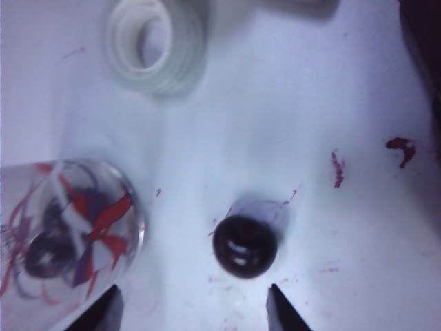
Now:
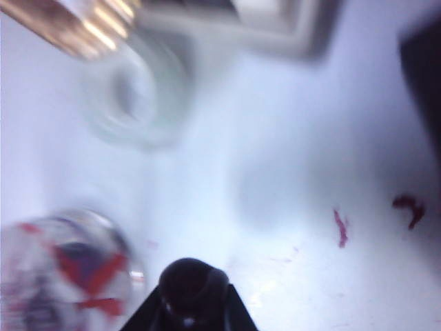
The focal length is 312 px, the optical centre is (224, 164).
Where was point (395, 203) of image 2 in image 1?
[388, 144]
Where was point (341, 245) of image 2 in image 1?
[336, 185]
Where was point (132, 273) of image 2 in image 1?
[136, 221]
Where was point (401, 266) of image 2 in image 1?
[392, 204]
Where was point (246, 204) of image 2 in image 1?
[250, 150]
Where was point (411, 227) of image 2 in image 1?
[401, 167]
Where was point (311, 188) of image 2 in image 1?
[312, 133]
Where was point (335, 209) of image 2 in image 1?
[333, 152]
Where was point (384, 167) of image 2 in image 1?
[379, 110]
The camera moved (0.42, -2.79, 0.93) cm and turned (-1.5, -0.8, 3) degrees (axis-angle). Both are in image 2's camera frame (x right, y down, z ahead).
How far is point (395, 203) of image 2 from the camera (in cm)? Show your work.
Same point in image 1: (388, 144)
Lens distortion: small
With the camera's turn undone = (388, 144) rotated by (1.5, 0.8, -3) degrees = (392, 127)
Parallax in y = 127 - 203 = -76 px
Pixels from centre = 127 - 164 = -37 px
Depth = (focal length * move down - pixels from centre * move ahead) / parallax = (312 * (-2.79) - (-37) * 0.93) / (-76) = (-870.48 - (-34.41)) / (-76) = -836.07 / (-76) = 11.0 cm
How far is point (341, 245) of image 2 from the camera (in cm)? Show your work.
Same point in image 1: (336, 185)
Lens distortion: small
With the camera's turn undone = (336, 185) rotated by (1.5, 0.8, -3) degrees = (342, 171)
Parallax in y = 171 - 245 = -74 px
Pixels from centre = 171 - 164 = 7 px
Depth = (focal length * move down - pixels from centre * move ahead) / parallax = (312 * (-2.79) - 7 * 0.93) / (-74) = (-870.48 - 6.51) / (-74) = -876.99 / (-74) = 11.9 cm
